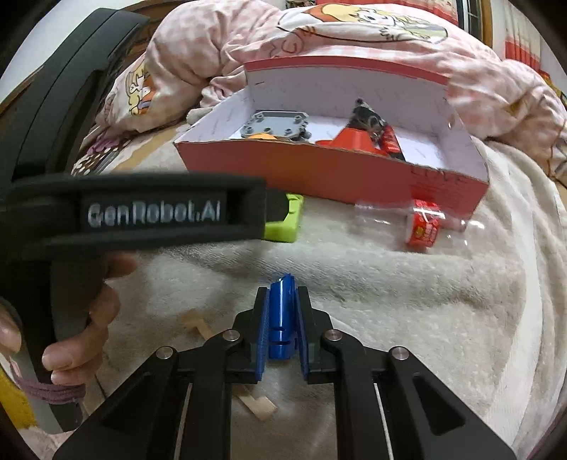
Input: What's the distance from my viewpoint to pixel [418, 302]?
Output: approx. 0.108 m
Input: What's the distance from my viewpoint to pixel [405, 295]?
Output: approx. 0.110 m
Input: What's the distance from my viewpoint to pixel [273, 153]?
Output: approx. 0.155 m
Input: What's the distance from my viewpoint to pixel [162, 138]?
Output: approx. 0.361 m
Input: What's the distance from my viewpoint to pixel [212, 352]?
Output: approx. 0.068 m
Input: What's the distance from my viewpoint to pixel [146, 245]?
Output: approx. 0.044 m
